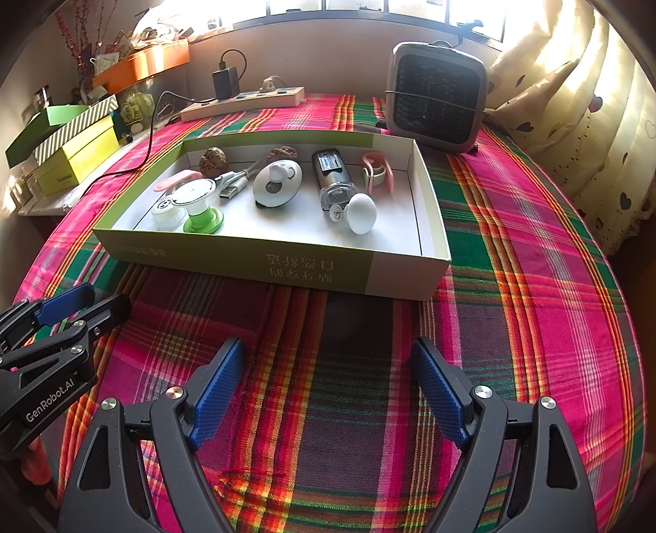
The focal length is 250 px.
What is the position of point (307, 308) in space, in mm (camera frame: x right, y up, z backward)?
(-10, -18, -134)

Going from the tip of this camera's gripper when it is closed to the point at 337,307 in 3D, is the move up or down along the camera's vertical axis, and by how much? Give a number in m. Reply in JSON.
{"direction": "up", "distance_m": 0.019}

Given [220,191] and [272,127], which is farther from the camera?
[272,127]

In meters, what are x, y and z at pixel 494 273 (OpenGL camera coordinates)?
(0.117, 0.001, -0.147)

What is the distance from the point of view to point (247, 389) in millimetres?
108

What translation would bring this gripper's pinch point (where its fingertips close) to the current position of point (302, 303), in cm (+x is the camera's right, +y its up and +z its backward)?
(-1.4, 2.1, -0.7)

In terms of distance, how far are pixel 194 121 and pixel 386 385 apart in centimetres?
54.1

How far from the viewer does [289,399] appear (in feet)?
0.35

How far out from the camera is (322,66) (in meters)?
0.44

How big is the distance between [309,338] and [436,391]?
0.07m

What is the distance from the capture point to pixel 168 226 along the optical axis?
0.552 ft

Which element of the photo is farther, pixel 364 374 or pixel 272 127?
pixel 272 127

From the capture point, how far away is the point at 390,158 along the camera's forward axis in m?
0.21

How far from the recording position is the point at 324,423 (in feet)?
0.32

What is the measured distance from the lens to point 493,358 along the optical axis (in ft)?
0.37

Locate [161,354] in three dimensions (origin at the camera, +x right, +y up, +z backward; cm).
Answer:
(-9.3, -4.5, -11.6)

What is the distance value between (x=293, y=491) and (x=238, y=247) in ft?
0.39

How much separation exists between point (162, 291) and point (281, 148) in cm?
15.1

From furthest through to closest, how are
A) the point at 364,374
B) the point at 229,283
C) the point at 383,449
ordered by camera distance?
1. the point at 229,283
2. the point at 364,374
3. the point at 383,449

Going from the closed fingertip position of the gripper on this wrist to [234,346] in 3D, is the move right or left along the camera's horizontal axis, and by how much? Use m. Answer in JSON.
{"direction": "left", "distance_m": 0.042}

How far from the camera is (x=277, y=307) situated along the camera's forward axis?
0.442ft

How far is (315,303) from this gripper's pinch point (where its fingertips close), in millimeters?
23

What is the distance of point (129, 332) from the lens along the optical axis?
12.2 cm

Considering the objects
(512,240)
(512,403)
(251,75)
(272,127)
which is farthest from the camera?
(251,75)

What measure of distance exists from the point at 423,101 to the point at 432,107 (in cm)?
1.2

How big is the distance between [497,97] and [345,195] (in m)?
0.50

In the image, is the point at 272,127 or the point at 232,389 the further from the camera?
the point at 272,127
